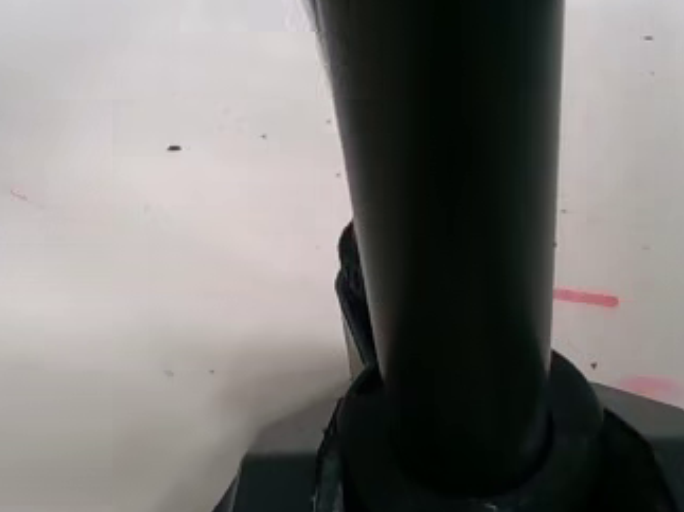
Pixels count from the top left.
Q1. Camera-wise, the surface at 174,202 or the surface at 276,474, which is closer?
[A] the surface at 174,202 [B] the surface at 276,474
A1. [B] the surface at 276,474

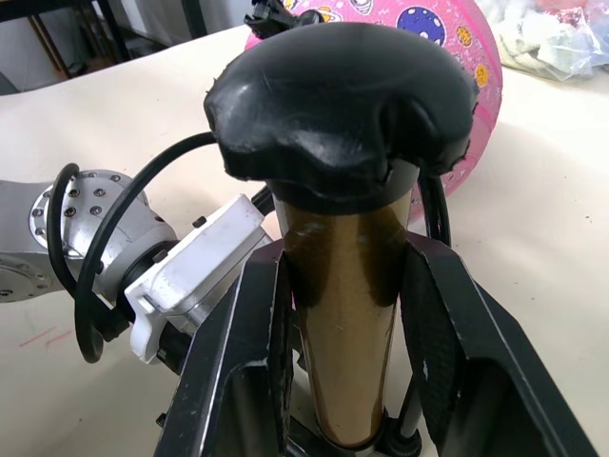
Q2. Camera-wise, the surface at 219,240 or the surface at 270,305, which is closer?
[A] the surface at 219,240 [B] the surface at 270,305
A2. [B] the surface at 270,305

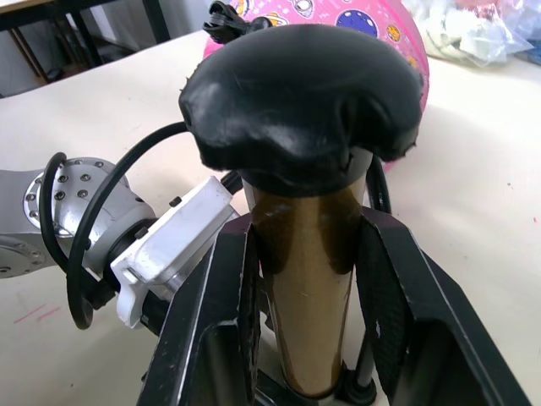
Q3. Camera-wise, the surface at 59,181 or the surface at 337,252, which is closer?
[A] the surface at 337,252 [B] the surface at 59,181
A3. [A] the surface at 337,252

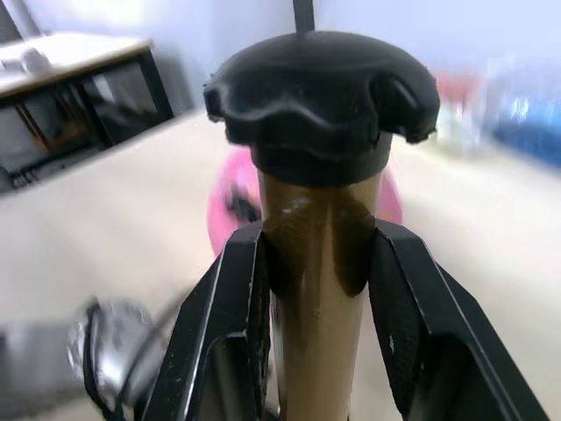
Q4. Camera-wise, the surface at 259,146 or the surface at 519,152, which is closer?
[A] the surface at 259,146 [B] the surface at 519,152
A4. [A] the surface at 259,146

